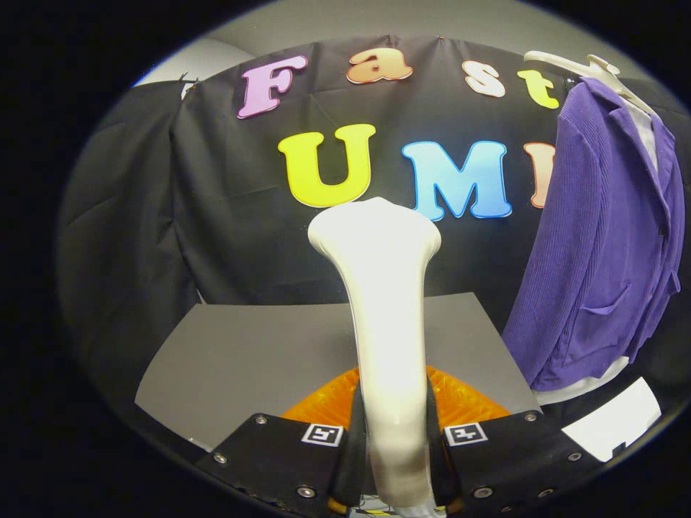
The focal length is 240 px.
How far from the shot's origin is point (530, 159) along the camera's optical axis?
574mm

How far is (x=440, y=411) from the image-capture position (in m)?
0.08

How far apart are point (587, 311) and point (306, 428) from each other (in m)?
0.36

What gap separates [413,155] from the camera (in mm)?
659

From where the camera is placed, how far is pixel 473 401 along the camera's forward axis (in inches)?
3.03

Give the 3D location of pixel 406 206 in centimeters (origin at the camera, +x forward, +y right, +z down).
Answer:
(72.9, 19.1, -19.9)

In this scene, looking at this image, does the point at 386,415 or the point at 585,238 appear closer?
the point at 386,415

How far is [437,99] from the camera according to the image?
56.6 centimetres

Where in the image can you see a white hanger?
(594, 69)

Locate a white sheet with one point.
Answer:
(615, 421)

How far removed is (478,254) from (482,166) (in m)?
0.36

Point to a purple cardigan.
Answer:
[604,244]

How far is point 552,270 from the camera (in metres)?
0.21

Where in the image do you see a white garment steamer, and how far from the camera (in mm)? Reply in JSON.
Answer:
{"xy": [386, 316], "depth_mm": 120}

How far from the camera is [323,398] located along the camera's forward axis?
0.314ft

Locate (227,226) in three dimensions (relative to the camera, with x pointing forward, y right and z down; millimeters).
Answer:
(743, -414, -130)

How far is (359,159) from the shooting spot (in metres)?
0.68

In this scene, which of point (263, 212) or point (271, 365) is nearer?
point (271, 365)

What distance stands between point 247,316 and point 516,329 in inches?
17.28

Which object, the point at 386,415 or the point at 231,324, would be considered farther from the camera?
the point at 231,324

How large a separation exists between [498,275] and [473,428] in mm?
892
